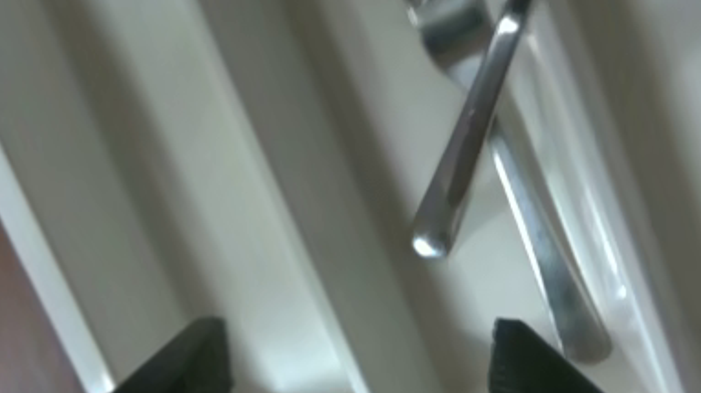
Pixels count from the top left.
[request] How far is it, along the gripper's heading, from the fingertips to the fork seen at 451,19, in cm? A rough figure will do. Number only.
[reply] 15
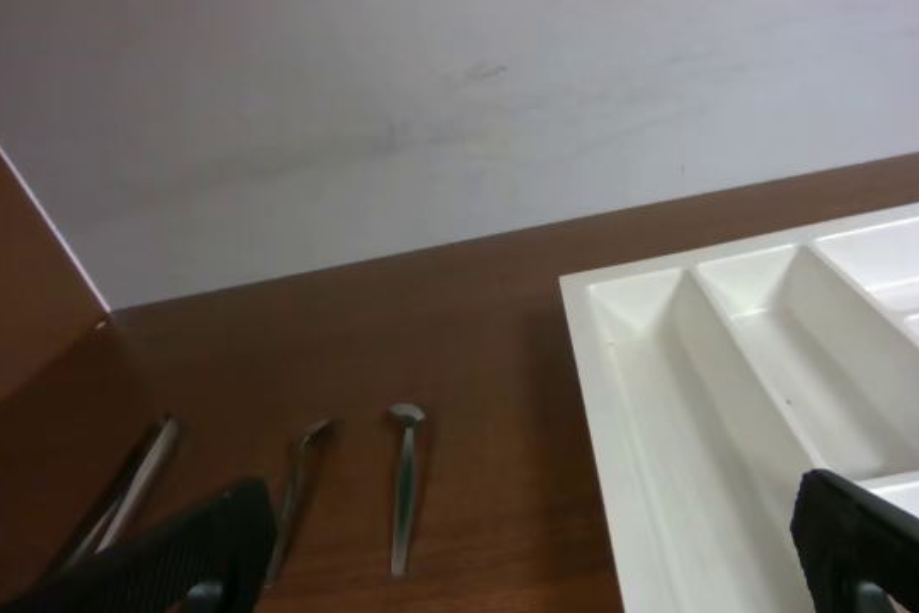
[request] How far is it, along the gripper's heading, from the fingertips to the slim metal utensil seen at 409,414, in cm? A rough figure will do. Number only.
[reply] 24
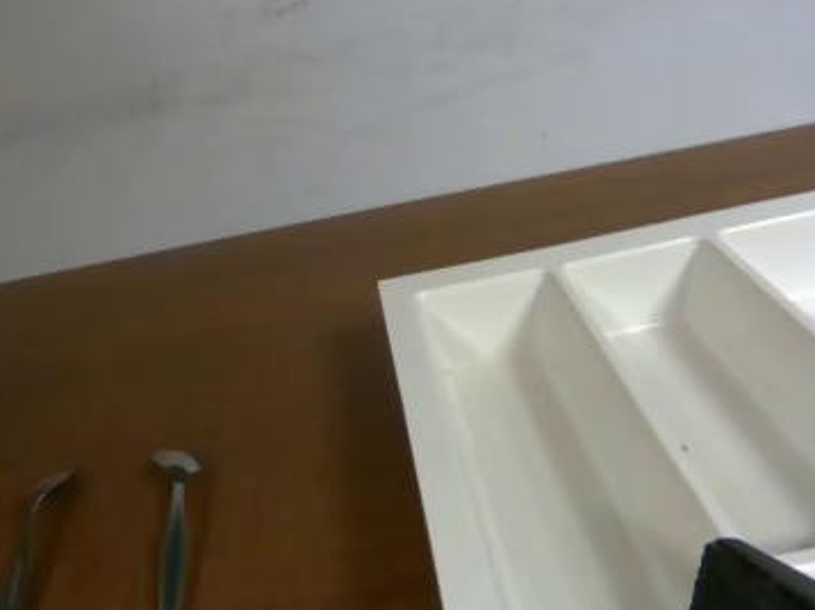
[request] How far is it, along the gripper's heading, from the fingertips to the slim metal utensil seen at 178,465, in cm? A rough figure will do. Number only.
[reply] 24
